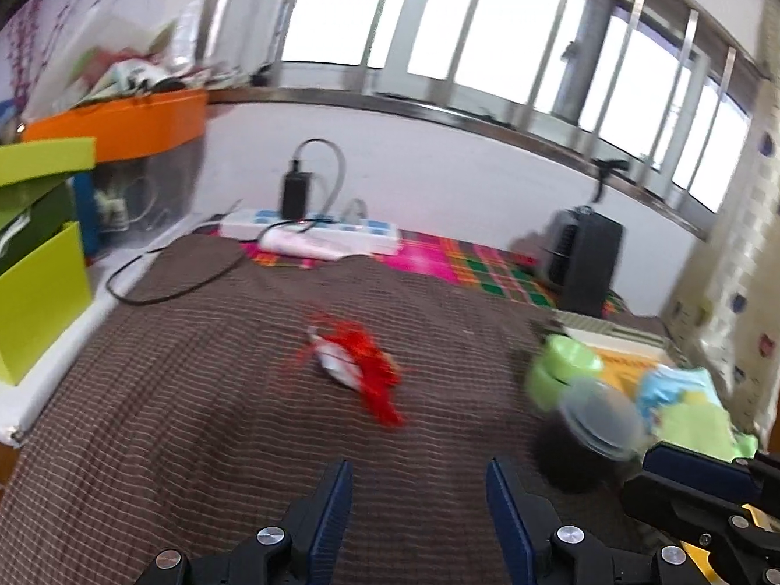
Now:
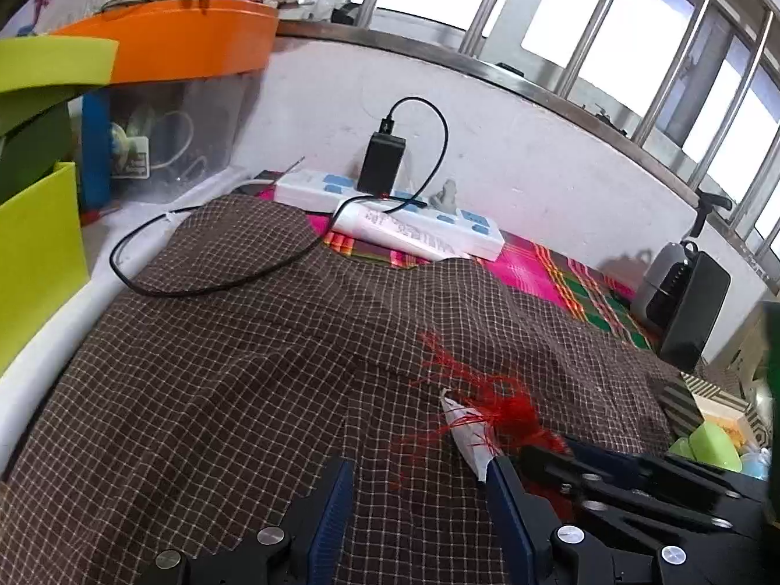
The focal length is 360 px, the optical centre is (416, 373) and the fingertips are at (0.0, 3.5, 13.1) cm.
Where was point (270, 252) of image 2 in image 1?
[212, 269]
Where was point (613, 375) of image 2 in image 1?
[485, 321]
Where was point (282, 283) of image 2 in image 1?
[218, 287]
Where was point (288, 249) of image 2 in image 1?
[224, 266]
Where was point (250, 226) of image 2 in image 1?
[200, 255]
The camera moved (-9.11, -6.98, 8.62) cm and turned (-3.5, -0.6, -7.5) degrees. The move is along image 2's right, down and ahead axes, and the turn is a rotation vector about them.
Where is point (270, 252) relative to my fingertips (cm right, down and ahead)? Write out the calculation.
Same point in image 1: (212, 269)
Lens distortion: too large to triangulate
Depth by eye: about 23.6 cm
Right of the camera: about -10.7 cm
Down from the camera: about -8.8 cm
Offset = (right, down, depth) - fingertips = (-10.7, -8.8, 23.6) - (0.0, 3.5, 13.1) = (-10.7, -12.3, 10.5) cm
Between the fingers? no
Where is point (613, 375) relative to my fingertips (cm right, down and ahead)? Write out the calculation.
Same point in image 1: (485, 321)
Lens distortion: too large to triangulate
Depth by eye: about 29.2 cm
Right of the camera: about 17.9 cm
Down from the camera: about 0.2 cm
Offset = (right, down, depth) - fingertips = (17.9, 0.2, 29.2) - (0.0, 3.5, 13.1) = (17.9, -3.3, 16.1) cm
Between the fingers? no
